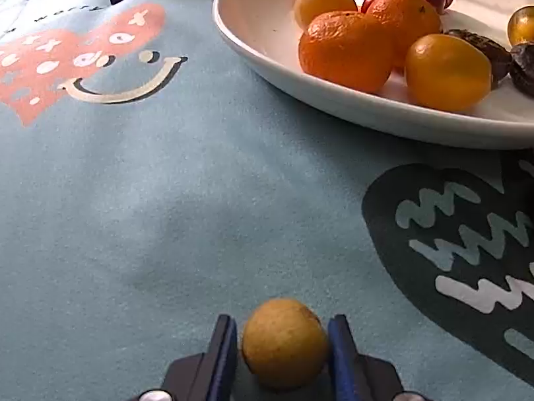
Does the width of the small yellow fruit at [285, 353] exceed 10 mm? yes
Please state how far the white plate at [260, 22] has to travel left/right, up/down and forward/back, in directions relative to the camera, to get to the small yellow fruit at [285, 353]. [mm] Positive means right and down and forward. 14, 164, -133
